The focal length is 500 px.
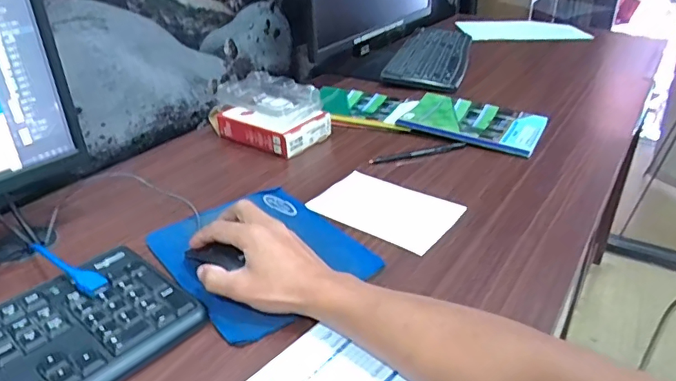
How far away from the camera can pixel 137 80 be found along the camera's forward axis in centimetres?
75.4

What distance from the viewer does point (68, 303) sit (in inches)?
17.34

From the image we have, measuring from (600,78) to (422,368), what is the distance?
121.6 centimetres

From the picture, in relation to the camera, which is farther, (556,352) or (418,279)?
(418,279)

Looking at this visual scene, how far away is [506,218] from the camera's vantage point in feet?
1.853

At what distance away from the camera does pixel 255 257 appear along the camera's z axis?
43.4 centimetres

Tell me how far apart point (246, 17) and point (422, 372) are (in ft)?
2.411

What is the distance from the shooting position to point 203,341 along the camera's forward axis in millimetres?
422

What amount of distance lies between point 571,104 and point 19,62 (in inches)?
37.39

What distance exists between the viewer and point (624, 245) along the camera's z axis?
6.217 ft

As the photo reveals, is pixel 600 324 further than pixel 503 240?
Yes

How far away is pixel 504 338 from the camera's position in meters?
0.337

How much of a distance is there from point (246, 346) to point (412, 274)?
18.3cm

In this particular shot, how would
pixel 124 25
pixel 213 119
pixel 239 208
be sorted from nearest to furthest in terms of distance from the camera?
pixel 239 208
pixel 124 25
pixel 213 119

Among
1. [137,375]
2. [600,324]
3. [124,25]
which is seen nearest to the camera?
[137,375]

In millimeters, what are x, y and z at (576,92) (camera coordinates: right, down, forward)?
(506, -208, 1064)

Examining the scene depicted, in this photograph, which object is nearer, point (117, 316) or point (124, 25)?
point (117, 316)

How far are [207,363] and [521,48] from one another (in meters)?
1.125

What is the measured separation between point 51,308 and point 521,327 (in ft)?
1.267

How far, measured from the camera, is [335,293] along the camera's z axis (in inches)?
15.82

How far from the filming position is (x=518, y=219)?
0.563m

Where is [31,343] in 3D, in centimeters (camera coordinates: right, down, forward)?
(-24.5, 12.3, 40.3)

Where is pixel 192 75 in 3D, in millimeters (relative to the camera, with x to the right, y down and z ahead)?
(-241, -191, 833)
